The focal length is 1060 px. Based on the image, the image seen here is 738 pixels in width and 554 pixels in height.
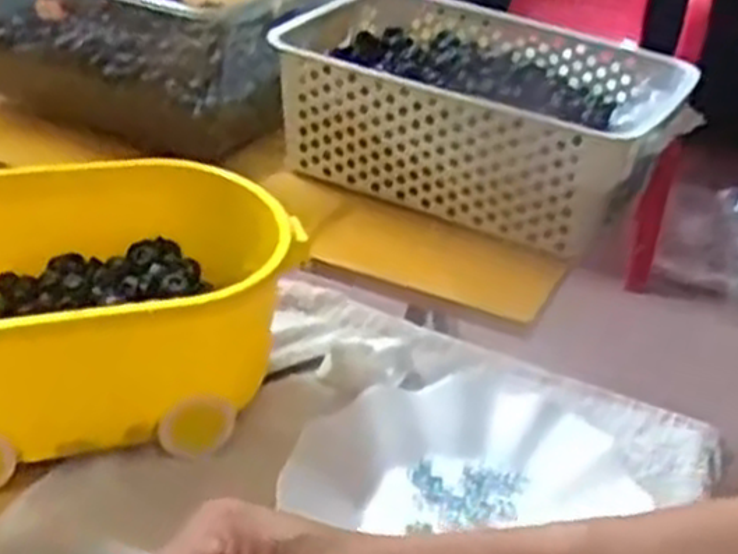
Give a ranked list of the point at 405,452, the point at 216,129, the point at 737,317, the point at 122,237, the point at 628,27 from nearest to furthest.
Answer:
the point at 405,452 < the point at 122,237 < the point at 216,129 < the point at 737,317 < the point at 628,27

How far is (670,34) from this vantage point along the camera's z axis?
223.9 centimetres

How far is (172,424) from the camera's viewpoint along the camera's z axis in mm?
569

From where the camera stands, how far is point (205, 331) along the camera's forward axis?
543 mm

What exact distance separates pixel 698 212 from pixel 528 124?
1126mm

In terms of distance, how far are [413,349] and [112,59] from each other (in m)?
0.378

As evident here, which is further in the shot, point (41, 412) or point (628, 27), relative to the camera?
point (628, 27)

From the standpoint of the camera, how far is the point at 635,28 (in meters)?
2.203

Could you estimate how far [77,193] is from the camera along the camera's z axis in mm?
636

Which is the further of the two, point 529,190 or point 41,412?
point 529,190

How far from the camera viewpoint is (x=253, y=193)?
63.4 cm

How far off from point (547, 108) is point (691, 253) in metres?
1.021

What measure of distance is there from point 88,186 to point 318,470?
21.9 centimetres

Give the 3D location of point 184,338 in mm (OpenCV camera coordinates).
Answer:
(-92, 31, 539)

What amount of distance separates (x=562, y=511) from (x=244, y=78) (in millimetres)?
516

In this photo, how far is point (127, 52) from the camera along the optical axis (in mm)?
886

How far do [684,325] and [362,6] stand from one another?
0.929 m

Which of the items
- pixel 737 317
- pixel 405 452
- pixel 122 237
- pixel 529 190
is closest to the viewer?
pixel 405 452

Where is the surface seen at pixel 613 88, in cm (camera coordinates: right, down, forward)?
(21.4, -16.5, 91.9)

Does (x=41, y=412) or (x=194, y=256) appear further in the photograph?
(x=194, y=256)

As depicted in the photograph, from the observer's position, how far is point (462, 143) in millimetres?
794

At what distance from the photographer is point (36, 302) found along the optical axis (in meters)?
0.630

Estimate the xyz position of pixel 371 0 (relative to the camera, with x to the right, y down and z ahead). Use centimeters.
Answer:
(0.3, -25.4, 98.0)
